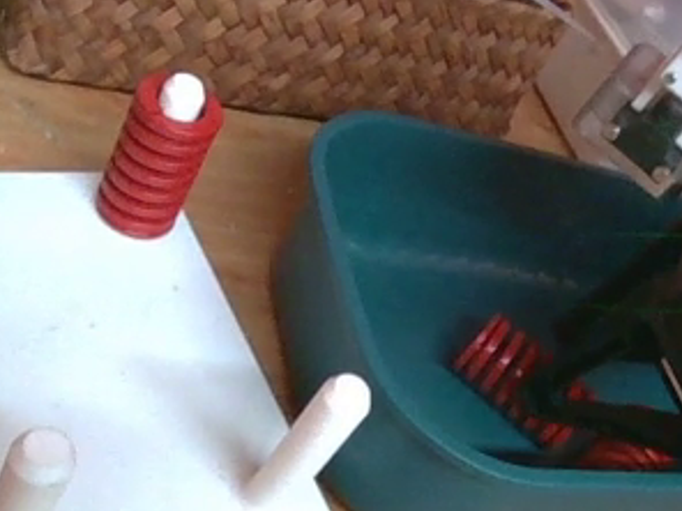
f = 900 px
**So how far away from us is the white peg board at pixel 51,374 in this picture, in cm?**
26.8

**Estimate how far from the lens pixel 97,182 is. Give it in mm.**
330

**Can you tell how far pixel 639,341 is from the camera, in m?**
0.288

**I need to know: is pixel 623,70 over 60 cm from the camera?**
No

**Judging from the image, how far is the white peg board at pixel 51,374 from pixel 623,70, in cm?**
19.3

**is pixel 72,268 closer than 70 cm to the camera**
Yes

